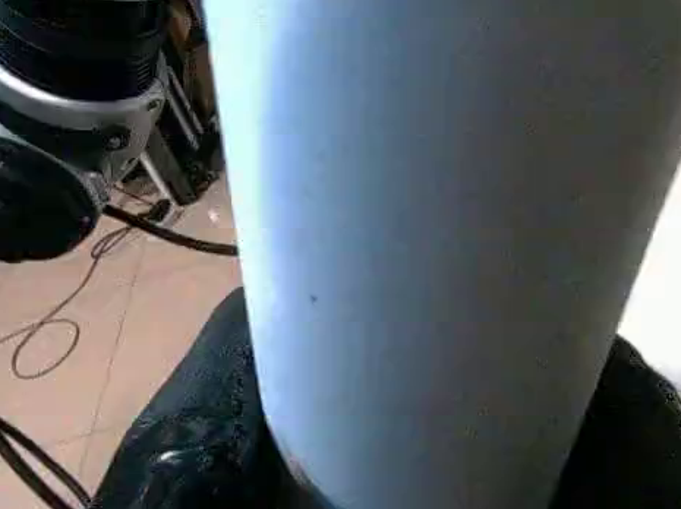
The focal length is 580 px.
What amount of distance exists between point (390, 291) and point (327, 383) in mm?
14

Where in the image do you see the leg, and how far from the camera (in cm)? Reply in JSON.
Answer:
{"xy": [464, 215], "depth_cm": 4.7}

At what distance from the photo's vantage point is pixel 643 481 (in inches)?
2.58

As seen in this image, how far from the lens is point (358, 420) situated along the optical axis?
6.0 cm

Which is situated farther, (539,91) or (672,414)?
(672,414)

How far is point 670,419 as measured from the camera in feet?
0.225

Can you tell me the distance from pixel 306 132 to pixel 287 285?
0.016 meters

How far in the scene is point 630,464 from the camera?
6.7 cm

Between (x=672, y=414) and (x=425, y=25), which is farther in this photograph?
(x=672, y=414)

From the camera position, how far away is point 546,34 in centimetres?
3.9

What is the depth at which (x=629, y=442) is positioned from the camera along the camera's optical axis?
0.069 metres

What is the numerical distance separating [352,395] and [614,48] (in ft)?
0.127

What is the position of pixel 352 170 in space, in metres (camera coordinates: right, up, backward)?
(0.001, 0.007, -0.046)

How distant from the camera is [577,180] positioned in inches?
1.80

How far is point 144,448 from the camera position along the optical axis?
0.063 m

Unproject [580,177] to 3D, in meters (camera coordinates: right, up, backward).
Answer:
(0.019, 0.006, -0.046)

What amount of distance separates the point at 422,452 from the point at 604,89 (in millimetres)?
40
